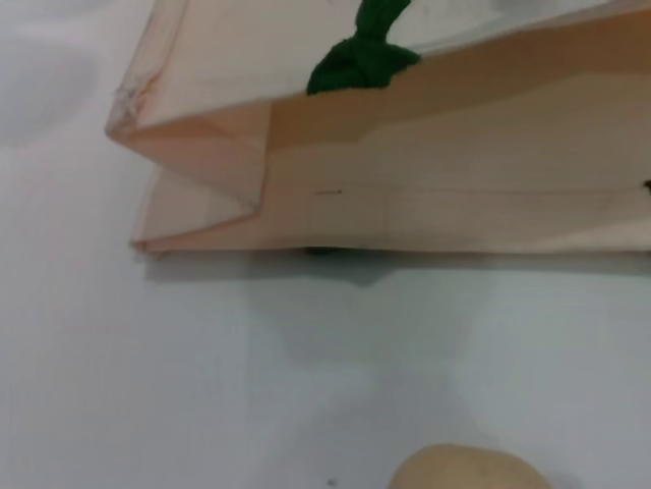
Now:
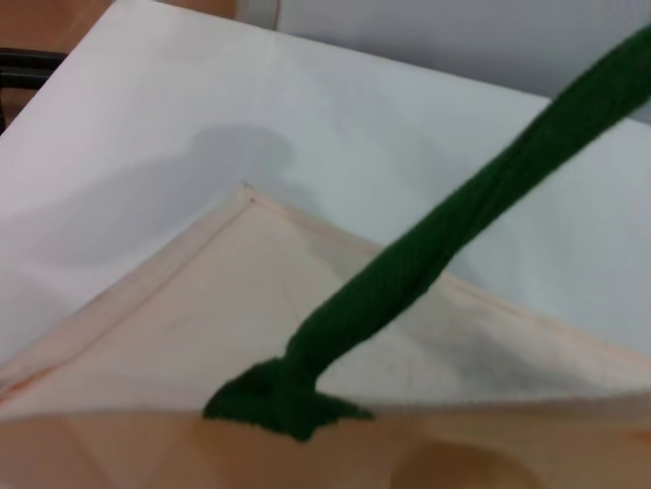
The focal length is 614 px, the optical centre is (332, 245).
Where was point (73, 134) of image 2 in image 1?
out of view
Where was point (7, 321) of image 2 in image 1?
[34, 65]
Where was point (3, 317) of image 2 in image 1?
[29, 62]
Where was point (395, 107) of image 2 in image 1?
out of view
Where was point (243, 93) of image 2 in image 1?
out of view
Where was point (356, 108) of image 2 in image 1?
out of view
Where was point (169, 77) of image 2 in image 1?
out of view
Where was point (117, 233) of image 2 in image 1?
out of view
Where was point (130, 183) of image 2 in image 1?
out of view
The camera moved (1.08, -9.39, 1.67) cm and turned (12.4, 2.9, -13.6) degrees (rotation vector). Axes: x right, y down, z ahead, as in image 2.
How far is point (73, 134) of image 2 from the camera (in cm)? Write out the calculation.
In image 1: out of view, so can't triangulate
Estimated depth ≈ 39.1 cm
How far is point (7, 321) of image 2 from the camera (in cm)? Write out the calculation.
In image 1: (34, 65)
Lens distortion: small
Without the rotation = (34, 65) rotated by (-12.4, -2.9, 13.6) degrees = (46, 133)
Disparity in y = 133 − 321 = -188 px
Pixels from centre = 133 − 245 = -112 px
Depth = (focal length × move down − pixels from centre × move ahead) / disparity = (614 × (-9.39) − (-112) × 1.67) / (-188) = (-5765.46 − (-187.04)) / (-188) = -5578.42 / (-188) = 29.7 cm
